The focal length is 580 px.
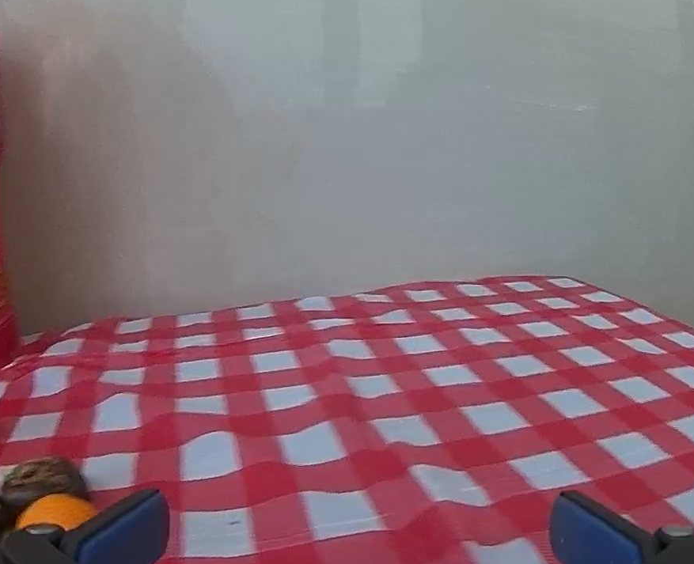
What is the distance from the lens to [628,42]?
24.70 inches

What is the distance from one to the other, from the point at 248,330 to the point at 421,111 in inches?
11.15

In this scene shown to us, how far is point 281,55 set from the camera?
53.6 cm

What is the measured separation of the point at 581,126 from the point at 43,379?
0.605 metres

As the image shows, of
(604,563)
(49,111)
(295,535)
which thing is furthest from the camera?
(49,111)

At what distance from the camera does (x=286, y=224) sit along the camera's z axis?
0.571m

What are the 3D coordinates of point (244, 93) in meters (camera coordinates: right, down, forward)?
(-0.096, -0.180, 0.535)

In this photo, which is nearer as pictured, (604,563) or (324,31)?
(604,563)

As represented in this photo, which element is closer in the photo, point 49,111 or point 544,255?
point 49,111

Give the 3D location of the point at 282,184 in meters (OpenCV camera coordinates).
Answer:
(-0.062, -0.095, 0.563)

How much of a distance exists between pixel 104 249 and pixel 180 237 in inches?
2.91

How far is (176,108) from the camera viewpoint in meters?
0.521

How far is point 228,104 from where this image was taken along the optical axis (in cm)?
53.3

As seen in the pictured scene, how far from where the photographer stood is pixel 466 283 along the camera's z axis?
24.05 inches

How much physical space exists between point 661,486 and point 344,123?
0.437m

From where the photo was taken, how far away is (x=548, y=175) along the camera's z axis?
0.635 metres

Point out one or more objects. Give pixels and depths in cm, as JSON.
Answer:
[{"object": "counter", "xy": [456, 413], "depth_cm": 33.6}]

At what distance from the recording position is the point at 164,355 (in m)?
0.434
